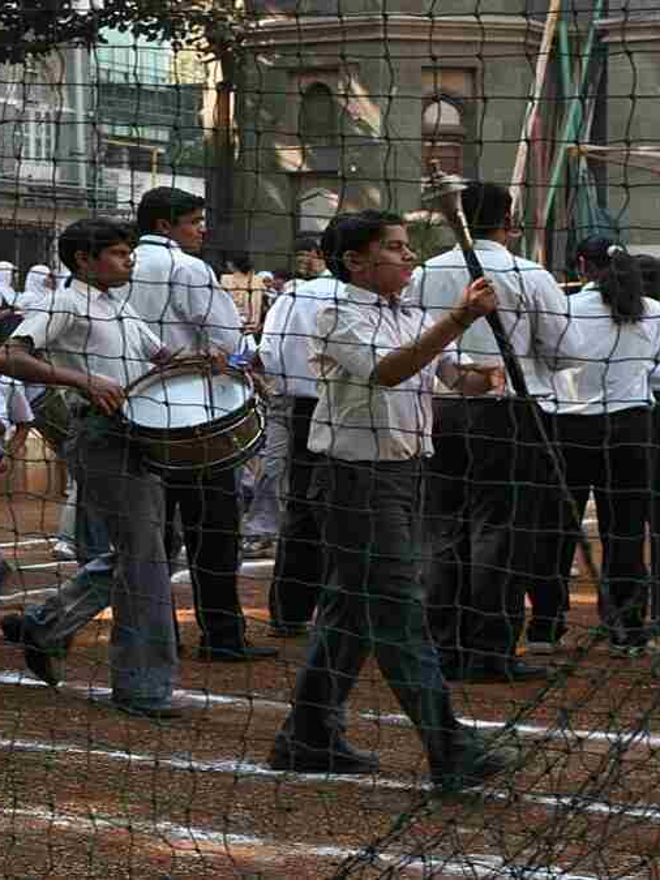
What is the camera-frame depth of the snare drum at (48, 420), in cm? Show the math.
Opposite edges: (46, 387), (57, 453)
Real span parallel to the image plane ≈ 29.0 cm
Span in pixels = √((57 − 46)² + (453 − 387)²) = 67 px
Focal length ≈ 2220 px
Depth = focal length × real span / span in pixels = 2220 × 29.0 / 67 = 960.9 cm
